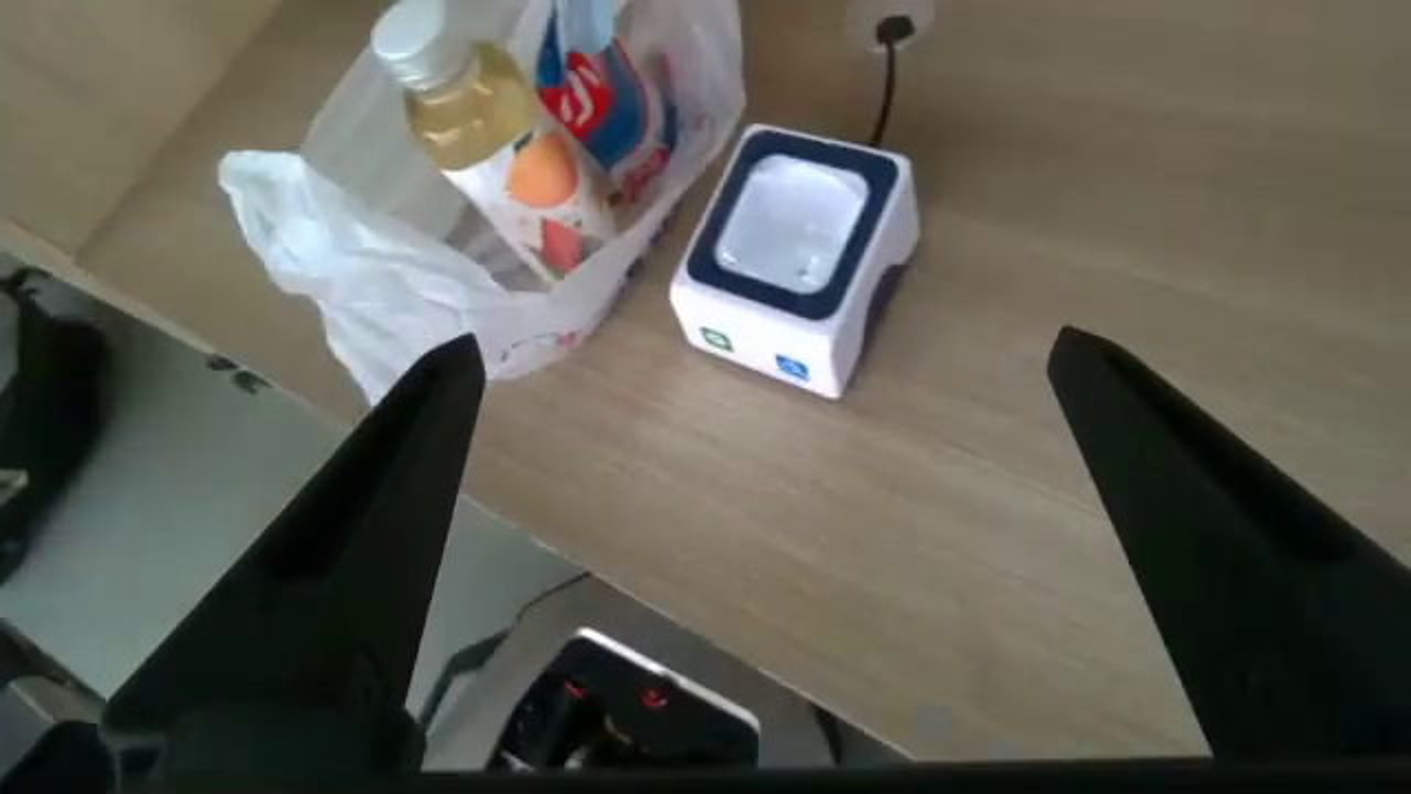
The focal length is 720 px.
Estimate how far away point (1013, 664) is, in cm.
34.1
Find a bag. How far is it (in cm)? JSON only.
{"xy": [364, 232], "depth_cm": 36.1}
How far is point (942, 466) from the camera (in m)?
0.385
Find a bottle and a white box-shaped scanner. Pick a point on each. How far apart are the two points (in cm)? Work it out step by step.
Bottle: pixel (492, 140), depth ~ 36.0 cm
White box-shaped scanner: pixel (801, 245), depth ~ 37.7 cm
Difference across the image ~ 16.4 cm
Depth difference = 37.7 - 36.0 = 1.7 cm
Distance = sqrt(difference across the image**2 + depth difference**2) = sqrt(16.4**2 + 1.7**2) = 16.5 cm
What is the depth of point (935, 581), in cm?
36.3
